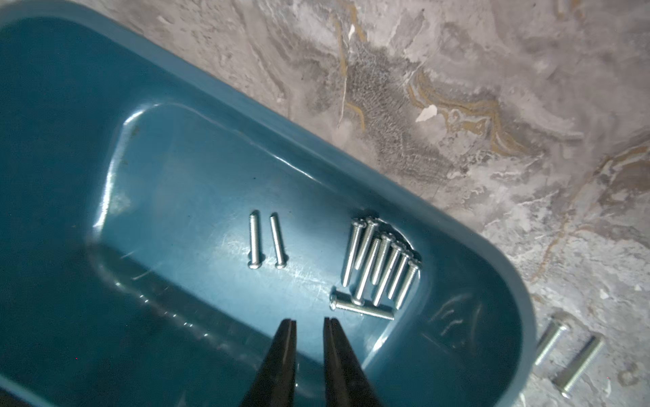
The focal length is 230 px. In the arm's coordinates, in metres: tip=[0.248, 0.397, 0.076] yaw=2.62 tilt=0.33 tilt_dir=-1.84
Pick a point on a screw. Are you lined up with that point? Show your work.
Screw: at (339, 304)
Going straight down, the gripper lands at: (322, 267)
Error right in the picture ≈ 0.012 m
Error up in the picture ≈ -0.023 m
Picture right, in the arm's axes = (cos(yaw), sin(yaw)) = (cos(2.62), sin(2.62)) = (-0.867, 0.498)
Picture up, in the arm's axes = (-sin(yaw), cos(yaw)) = (-0.498, -0.867)
Move = error right · picture right + error up · picture up = 0.012 · (-0.867, 0.498) + (-0.023) · (-0.498, -0.867) = (0.001, 0.026) m
Goal = tip + move = (0.248, 0.397) + (0.001, 0.026) = (0.249, 0.423) m
Distance to move = √(0.001² + 0.026²) = 0.026 m
Lined up (within 0.02 m)? 0.026 ≥ 0.02, so no
